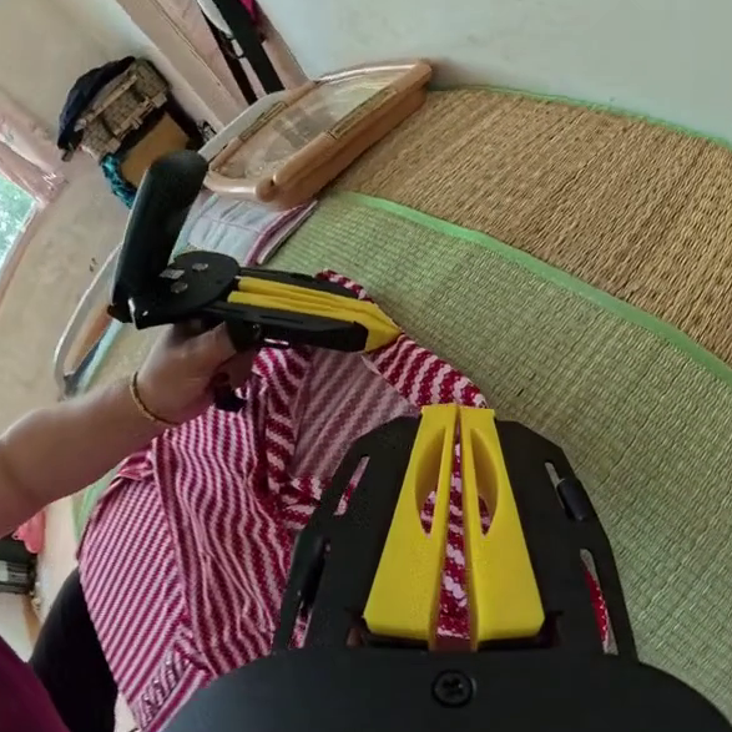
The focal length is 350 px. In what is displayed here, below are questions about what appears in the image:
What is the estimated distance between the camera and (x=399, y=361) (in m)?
0.268

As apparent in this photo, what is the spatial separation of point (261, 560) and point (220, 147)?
2.757 feet

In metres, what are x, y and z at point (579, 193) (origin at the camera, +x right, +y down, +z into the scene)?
(0.196, -0.179, 0.281)

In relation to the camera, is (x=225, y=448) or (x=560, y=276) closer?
(x=560, y=276)

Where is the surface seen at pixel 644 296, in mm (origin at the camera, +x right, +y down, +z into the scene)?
(209, -63, 211)

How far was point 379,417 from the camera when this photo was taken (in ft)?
0.920

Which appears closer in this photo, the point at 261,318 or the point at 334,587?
the point at 334,587

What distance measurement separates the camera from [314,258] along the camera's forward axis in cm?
43.2

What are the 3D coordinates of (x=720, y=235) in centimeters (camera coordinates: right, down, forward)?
(29.5, -13.4, 19.0)

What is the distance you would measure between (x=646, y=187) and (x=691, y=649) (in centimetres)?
39.3

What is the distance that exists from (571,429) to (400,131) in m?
0.513

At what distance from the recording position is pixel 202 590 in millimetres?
297

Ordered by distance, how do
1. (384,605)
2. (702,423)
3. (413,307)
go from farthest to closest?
(413,307) → (702,423) → (384,605)

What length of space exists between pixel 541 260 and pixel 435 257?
0.099 meters

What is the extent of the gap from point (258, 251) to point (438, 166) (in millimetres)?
267

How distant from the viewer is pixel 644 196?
244 mm

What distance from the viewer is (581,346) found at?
0.217 m

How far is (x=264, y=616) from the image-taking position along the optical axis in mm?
252

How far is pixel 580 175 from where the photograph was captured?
28.9 cm

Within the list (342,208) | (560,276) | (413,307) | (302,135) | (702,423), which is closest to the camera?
(702,423)

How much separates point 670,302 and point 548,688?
282 mm

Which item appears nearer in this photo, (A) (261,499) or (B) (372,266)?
(A) (261,499)

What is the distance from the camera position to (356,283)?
0.352m
